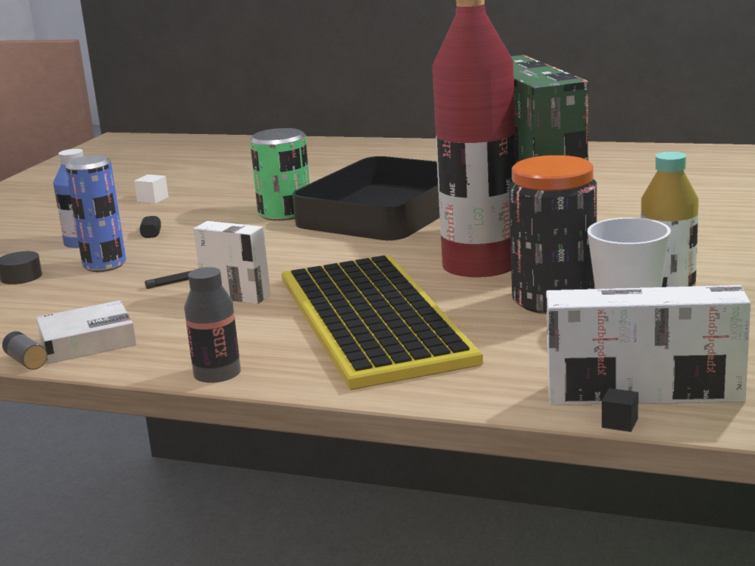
**Question:** Depth of the cylinder at [20, 267] from the viewer in feet?
**Answer:** 4.5

**Question:** From this photo, how wide is the box at [235, 258] in feet?
**Answer:** 0.3

**Question:** Where along the depth axis is the box at [235, 258], counting from the camera in feet?
**Answer:** 4.1

**Question:** Find the real distance, not the image one, between the bottle at [474, 144] and the cylinder at [20, 267]. I need it in feet.
**Answer:** 1.8

